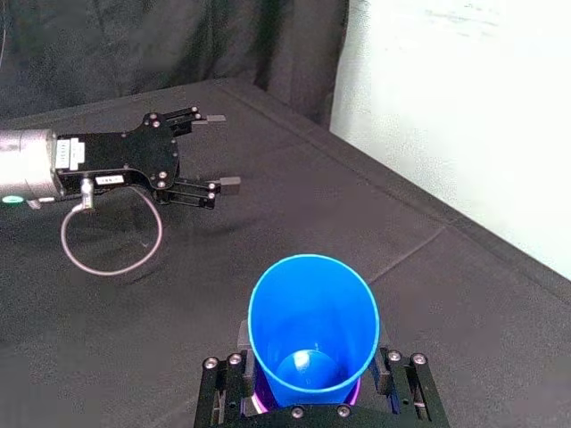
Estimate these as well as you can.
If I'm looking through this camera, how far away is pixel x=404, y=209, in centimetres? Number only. 46.3
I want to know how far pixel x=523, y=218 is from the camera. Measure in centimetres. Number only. 65.7
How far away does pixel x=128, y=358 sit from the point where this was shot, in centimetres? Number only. 29.5
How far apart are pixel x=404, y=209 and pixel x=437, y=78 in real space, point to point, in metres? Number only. 0.387
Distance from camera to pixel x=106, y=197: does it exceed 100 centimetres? no
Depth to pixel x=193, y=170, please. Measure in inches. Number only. 20.0
